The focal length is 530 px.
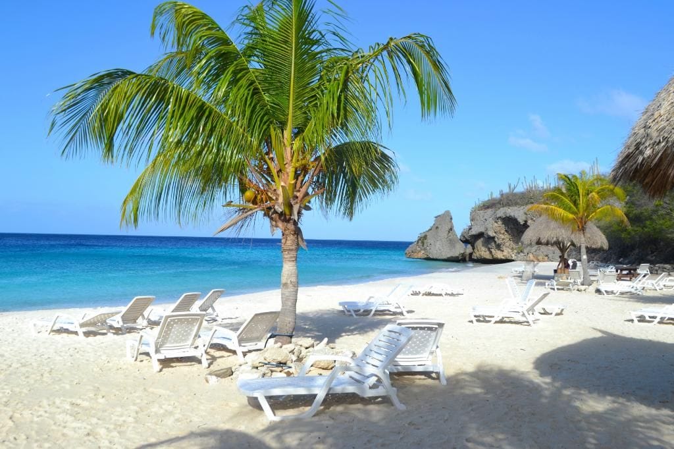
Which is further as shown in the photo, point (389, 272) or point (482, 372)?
point (389, 272)

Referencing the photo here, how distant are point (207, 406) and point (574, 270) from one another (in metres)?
20.9

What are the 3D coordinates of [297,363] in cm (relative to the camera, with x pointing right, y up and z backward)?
(-47, -167, -638)

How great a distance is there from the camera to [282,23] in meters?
6.30

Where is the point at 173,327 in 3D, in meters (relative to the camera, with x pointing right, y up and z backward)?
(-2.01, -1.26, -6.51)

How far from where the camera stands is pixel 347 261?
174 feet

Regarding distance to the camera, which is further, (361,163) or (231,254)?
(231,254)

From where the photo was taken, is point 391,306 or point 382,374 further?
point 391,306

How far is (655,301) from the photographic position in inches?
582

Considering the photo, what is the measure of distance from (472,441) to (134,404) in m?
3.20

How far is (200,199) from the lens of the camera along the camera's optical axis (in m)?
6.82

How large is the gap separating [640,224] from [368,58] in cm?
2834

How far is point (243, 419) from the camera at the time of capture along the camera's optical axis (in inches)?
188

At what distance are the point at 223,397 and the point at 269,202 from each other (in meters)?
2.47

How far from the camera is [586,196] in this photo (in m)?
19.0

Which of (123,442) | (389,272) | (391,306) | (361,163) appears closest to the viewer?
(123,442)

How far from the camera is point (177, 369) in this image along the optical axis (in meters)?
6.53

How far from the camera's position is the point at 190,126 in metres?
6.18

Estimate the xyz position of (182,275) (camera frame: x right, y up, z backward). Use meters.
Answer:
(-8.78, -2.90, -30.17)

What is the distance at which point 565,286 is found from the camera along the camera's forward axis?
18344 millimetres

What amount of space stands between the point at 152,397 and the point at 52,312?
31.8ft

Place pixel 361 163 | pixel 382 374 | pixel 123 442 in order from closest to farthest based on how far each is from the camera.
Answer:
pixel 123 442
pixel 382 374
pixel 361 163

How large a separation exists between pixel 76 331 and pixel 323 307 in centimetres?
610
